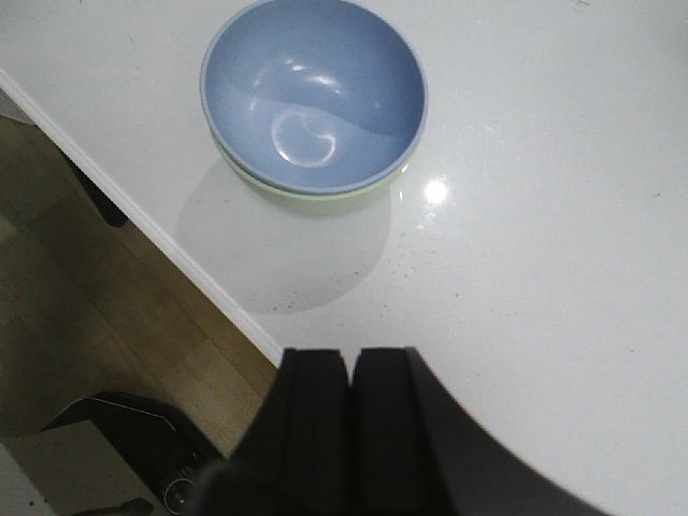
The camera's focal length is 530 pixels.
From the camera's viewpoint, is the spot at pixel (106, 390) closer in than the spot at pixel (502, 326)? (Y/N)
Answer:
N.
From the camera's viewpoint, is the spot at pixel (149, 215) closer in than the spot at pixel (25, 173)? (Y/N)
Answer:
Y.
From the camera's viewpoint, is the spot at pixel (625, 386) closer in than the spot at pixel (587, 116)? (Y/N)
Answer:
Y.
